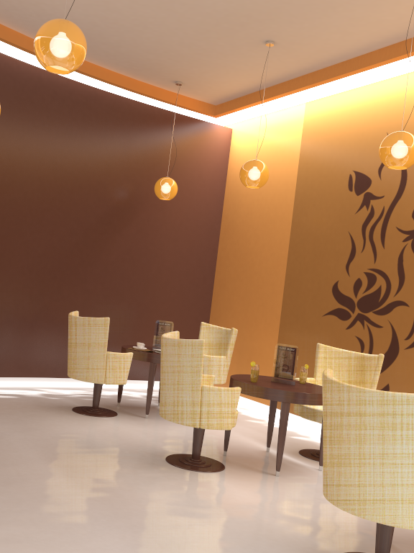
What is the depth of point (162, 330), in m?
7.125
